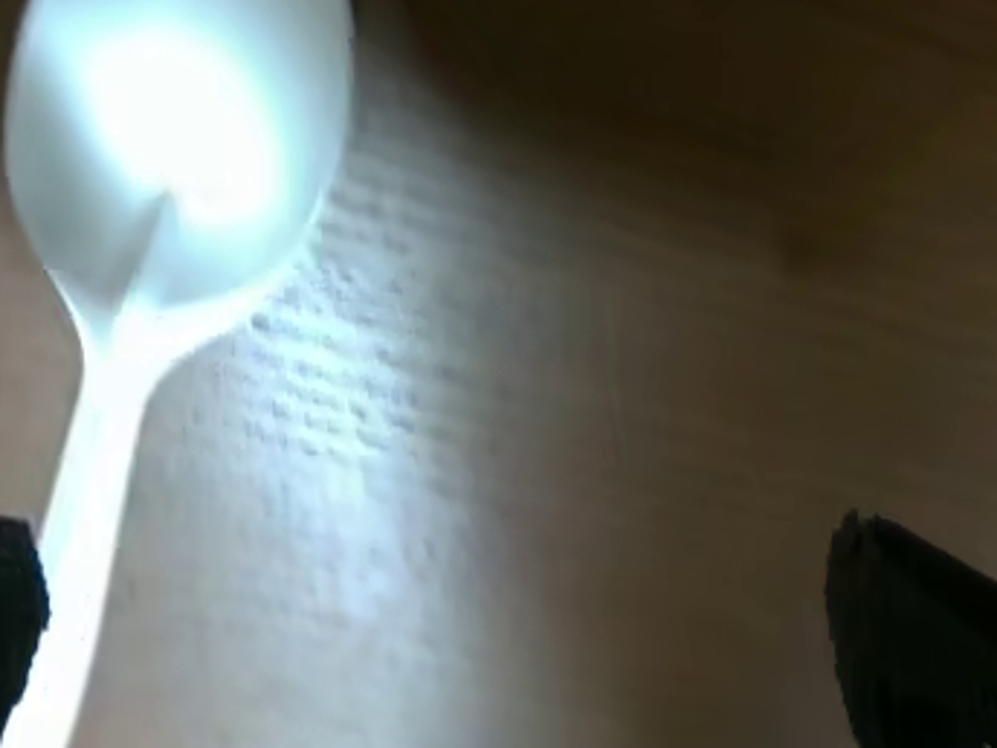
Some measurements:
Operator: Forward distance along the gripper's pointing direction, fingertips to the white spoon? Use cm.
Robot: 3.0
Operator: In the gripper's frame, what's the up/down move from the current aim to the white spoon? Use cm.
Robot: up: 4.2
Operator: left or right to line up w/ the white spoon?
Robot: left
